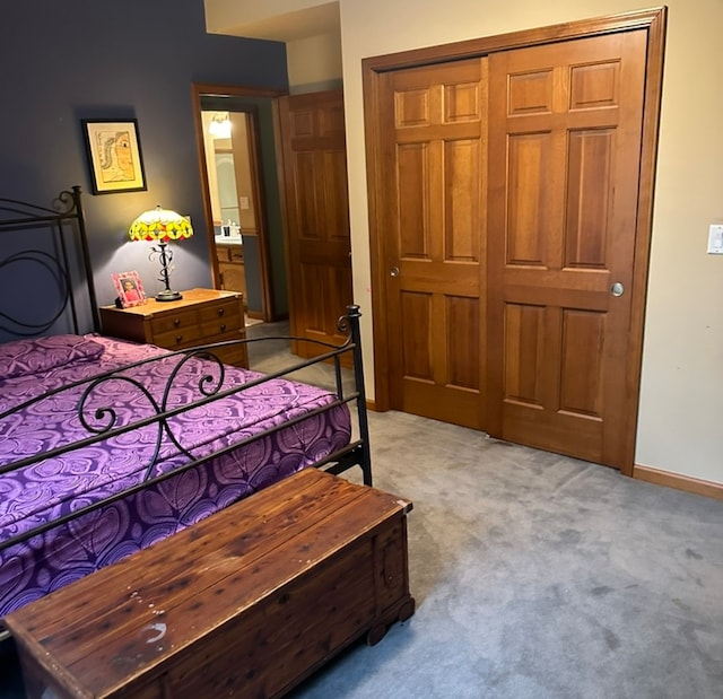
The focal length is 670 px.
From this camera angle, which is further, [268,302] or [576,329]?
[268,302]

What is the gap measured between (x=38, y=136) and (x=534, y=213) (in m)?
2.75

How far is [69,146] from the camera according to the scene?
3906 mm

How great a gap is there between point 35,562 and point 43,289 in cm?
241

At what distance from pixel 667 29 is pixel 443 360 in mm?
1946

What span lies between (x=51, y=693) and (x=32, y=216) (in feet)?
9.57

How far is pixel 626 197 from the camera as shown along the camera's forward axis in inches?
117

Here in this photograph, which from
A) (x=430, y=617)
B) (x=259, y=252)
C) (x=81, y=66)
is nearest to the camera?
(x=430, y=617)

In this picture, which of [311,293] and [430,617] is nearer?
[430,617]

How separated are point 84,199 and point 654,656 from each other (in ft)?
12.1

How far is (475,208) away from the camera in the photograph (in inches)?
139

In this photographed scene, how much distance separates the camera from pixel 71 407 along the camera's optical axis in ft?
8.77

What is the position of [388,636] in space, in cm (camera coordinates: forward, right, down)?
(222, 9, 95)

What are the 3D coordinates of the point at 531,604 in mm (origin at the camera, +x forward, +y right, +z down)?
(2355, 594, 892)

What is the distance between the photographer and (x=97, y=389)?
289 centimetres

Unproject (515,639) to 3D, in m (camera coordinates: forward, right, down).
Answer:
(2.19, 0.50, 0.94)

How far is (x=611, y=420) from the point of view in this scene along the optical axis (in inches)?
128

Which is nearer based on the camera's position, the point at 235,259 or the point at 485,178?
the point at 485,178

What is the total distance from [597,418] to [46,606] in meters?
2.56

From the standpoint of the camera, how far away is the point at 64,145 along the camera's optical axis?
12.7ft

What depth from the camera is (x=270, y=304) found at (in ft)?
21.5

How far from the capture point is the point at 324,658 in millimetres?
1971

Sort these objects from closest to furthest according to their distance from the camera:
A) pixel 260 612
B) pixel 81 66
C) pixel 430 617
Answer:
1. pixel 260 612
2. pixel 430 617
3. pixel 81 66
